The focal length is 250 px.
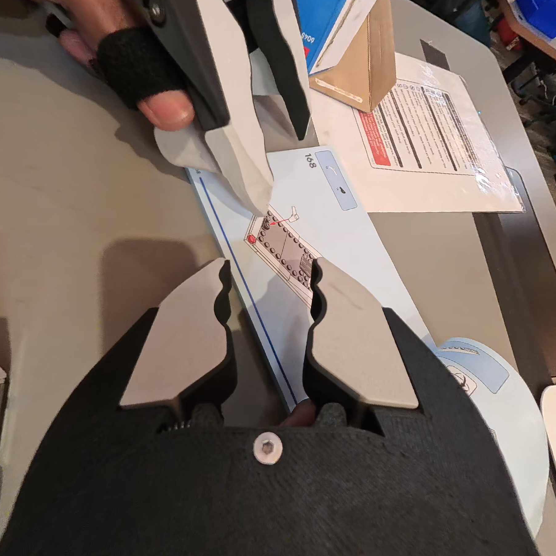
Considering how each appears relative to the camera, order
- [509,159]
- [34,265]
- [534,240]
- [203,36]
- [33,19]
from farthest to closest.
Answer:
[509,159], [534,240], [33,19], [34,265], [203,36]

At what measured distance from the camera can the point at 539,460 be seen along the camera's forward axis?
0.15 meters

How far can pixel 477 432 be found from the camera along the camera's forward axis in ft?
0.19

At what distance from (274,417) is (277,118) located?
0.22 m

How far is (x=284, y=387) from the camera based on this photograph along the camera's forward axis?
140 millimetres

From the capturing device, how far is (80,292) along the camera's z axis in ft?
0.40

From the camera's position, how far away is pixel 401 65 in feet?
1.00

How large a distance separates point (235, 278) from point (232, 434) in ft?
0.34

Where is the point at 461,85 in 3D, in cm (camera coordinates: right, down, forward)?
(25.7, -27.0, 35.3)

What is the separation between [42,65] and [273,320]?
20.7 cm

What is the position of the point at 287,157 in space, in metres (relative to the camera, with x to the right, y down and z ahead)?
(0.007, -0.093, 0.192)

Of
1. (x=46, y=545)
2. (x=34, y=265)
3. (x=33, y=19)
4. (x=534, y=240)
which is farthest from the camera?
(x=534, y=240)

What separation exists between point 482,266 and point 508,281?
0.04m

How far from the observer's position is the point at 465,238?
254 mm

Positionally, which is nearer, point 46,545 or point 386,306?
point 46,545

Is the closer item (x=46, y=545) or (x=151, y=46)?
(x=46, y=545)

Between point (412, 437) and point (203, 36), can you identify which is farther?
point (203, 36)

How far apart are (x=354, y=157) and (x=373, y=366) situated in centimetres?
21.0

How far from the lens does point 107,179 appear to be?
141 mm

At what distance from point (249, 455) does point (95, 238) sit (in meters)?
0.14

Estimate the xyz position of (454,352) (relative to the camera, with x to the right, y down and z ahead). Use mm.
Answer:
(112, 48, 161)

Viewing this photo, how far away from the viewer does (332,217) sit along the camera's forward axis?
192mm

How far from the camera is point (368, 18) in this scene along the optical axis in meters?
0.30
